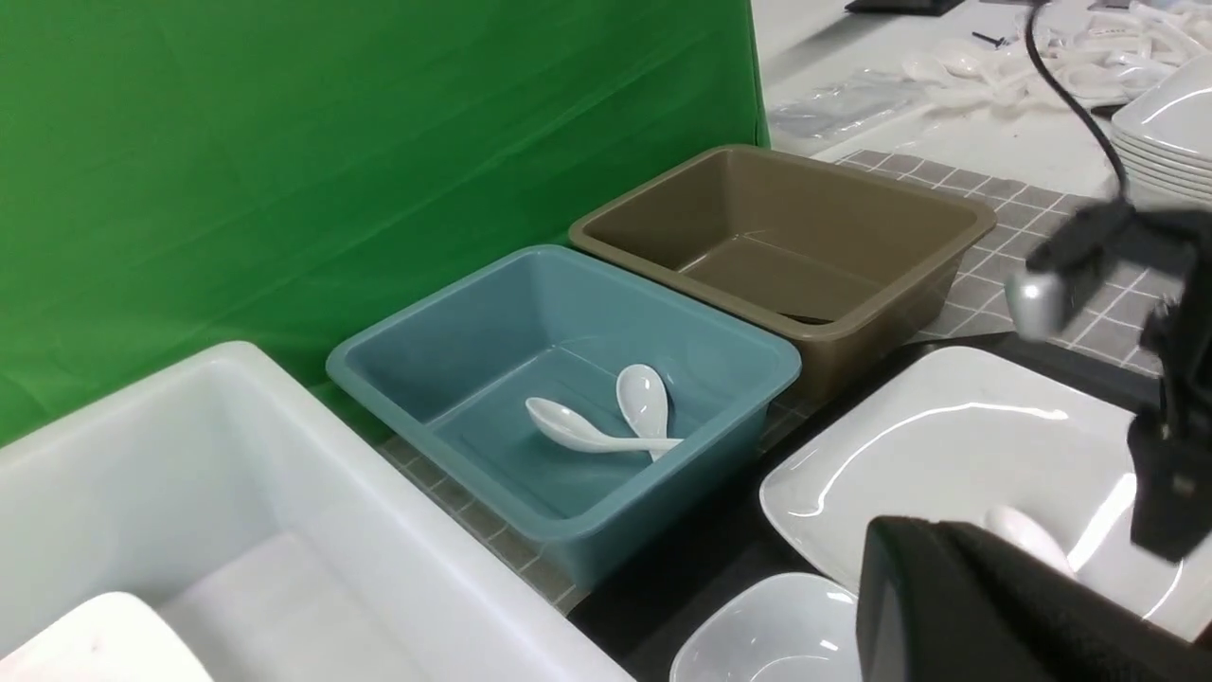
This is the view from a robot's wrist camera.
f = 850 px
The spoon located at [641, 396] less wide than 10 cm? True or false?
True

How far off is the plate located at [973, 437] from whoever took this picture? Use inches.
23.1 in.

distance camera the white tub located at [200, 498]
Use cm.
The camera is 58.3 cm from the white tub located at [200, 498].

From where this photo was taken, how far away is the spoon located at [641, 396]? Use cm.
Maybe 66.2 cm.

